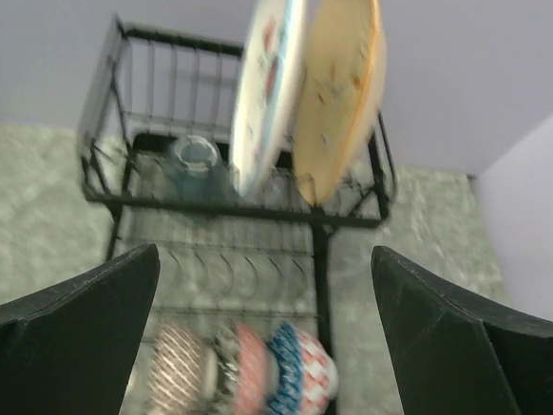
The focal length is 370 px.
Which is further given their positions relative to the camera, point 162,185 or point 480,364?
point 162,185

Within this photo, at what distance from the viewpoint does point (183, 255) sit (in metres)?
0.53

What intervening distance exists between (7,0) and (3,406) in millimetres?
510

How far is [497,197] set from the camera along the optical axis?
704mm

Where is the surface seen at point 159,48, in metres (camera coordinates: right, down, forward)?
(-0.151, -0.204, 0.478)

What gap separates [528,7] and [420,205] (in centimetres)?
33.8

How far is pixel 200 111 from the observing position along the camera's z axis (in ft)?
1.89

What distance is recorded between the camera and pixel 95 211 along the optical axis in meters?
0.54

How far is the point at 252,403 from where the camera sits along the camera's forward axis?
36.8cm

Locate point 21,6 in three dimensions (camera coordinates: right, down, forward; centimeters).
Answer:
(-29.2, -23.1, 42.3)

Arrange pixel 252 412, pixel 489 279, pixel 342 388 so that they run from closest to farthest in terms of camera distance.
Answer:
pixel 252 412, pixel 342 388, pixel 489 279

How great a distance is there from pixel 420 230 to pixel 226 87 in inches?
15.92

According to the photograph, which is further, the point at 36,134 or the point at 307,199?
the point at 36,134

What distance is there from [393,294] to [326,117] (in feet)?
0.86

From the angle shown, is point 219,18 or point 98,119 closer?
point 98,119

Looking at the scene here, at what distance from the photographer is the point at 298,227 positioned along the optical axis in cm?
59.0

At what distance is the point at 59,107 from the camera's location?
1.833ft

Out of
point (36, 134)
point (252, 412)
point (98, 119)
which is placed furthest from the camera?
point (36, 134)

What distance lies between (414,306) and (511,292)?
26.80 inches

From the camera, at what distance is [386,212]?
34.5 cm

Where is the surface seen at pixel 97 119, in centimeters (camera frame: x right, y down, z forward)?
(-15.5, -7.6, 32.1)

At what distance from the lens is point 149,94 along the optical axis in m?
0.54

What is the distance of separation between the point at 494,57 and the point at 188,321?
0.55 metres
